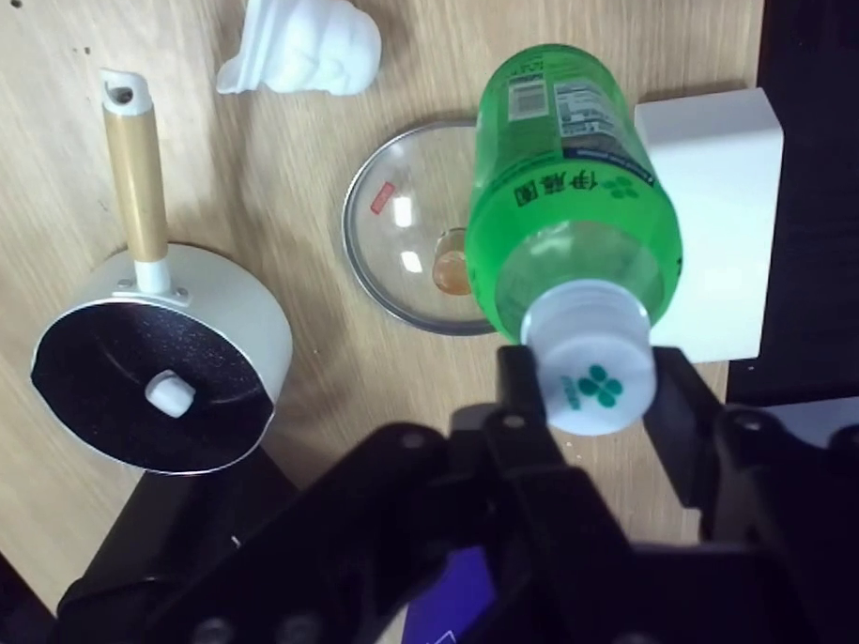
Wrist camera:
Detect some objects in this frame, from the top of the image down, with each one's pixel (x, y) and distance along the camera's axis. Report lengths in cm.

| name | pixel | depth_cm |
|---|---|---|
| small white object | [717, 157] | 40.7 |
| glass pot lid | [406, 209] | 48.8 |
| small white object | [589, 340] | 15.8 |
| small white object | [166, 391] | 56.1 |

